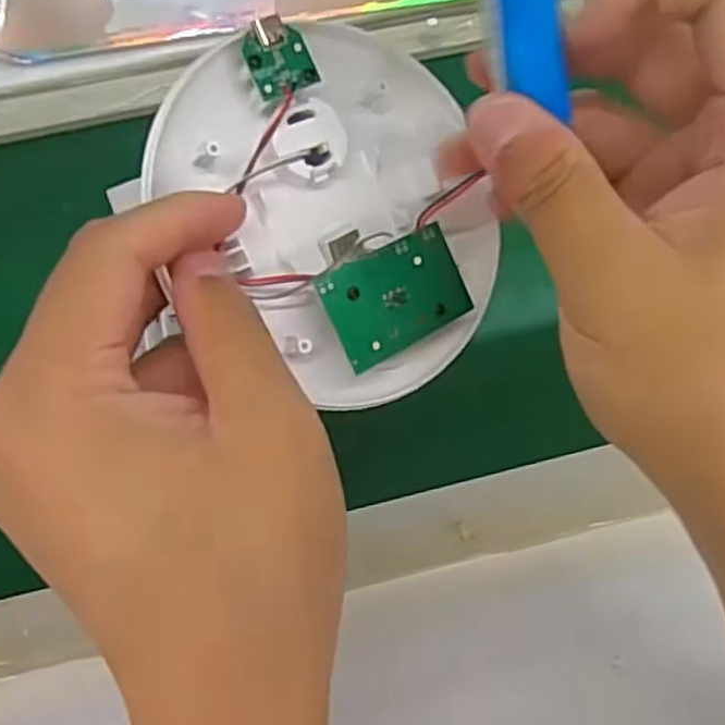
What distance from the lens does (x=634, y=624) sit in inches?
12.25

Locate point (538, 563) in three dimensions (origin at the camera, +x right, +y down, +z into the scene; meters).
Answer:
(0.073, 0.083, 0.322)

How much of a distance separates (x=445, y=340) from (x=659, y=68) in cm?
9.4

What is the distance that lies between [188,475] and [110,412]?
0.02 meters

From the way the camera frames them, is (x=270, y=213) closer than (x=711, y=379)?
No

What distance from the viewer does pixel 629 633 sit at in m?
0.31

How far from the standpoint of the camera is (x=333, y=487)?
0.609 feet

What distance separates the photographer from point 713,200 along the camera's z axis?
172 millimetres

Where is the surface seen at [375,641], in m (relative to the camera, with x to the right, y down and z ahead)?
(0.005, 0.108, 0.302)

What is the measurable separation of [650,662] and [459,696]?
0.08 metres

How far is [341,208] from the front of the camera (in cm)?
23.3

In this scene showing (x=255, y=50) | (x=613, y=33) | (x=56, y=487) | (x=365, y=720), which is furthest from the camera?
(x=365, y=720)

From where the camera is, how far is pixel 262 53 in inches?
8.32

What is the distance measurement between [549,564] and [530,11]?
22.0cm

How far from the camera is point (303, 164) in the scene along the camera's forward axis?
8.57 inches

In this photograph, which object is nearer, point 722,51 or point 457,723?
point 722,51

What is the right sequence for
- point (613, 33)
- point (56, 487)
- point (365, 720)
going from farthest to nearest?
point (365, 720) > point (613, 33) > point (56, 487)

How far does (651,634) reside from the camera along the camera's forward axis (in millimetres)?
308

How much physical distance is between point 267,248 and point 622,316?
9.8 cm

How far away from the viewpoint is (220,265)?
0.21m

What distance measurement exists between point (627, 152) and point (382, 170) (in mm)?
71

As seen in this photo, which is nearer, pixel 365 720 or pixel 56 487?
pixel 56 487

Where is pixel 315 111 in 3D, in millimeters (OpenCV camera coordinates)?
(-13, -71, 221)
